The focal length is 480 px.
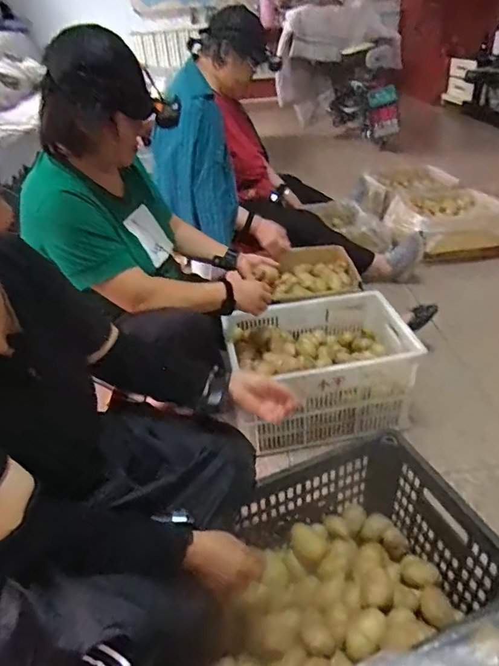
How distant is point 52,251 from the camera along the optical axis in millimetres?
1069

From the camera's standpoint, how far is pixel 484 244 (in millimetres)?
2103

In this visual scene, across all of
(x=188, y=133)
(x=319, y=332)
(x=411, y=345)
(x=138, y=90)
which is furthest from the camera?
(x=188, y=133)

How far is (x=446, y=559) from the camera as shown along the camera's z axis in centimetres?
86.3

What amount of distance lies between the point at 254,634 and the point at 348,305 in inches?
35.69

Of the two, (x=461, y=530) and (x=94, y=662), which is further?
(x=461, y=530)

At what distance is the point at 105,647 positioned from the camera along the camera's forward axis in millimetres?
558

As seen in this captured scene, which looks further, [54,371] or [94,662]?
[54,371]

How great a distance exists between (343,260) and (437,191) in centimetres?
97.4

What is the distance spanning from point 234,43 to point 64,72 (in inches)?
33.95

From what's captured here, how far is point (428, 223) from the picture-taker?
2.066m

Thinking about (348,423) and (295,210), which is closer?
(348,423)

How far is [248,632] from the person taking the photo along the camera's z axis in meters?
0.792

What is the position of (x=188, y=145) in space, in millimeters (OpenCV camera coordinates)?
(-206, -629, 1603)

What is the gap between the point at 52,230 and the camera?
1065mm

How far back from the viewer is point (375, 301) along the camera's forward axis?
55.43 inches

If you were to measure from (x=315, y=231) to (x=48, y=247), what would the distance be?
1.255 m

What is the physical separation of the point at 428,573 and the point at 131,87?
116.3cm

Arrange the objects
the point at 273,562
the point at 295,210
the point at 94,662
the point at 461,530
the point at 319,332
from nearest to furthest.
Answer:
the point at 94,662
the point at 461,530
the point at 273,562
the point at 319,332
the point at 295,210

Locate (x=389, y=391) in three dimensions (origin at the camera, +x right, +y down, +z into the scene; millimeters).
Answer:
(363, 153, 1237)

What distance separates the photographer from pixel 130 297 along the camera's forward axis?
103.3 cm

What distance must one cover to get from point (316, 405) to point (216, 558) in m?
0.579

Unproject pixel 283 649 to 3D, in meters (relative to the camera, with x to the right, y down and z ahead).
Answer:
(0.055, 0.513, 0.772)
